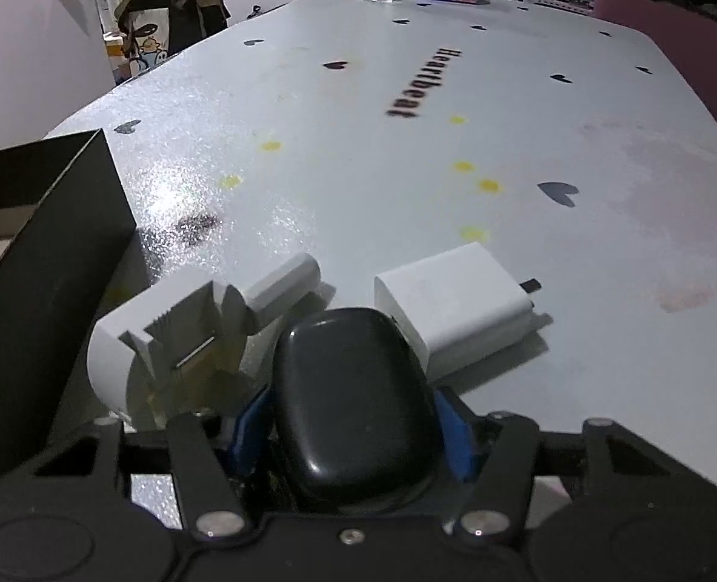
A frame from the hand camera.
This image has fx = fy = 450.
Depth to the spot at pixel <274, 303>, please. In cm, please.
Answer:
18.0 centimeters
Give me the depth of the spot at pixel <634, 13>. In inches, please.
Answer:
44.5 inches
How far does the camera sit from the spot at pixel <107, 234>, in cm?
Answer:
21.6 centimeters
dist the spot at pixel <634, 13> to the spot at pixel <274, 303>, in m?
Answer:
1.685 meters
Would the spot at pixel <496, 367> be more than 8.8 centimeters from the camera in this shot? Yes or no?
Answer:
yes
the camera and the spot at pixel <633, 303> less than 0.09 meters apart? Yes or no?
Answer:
no
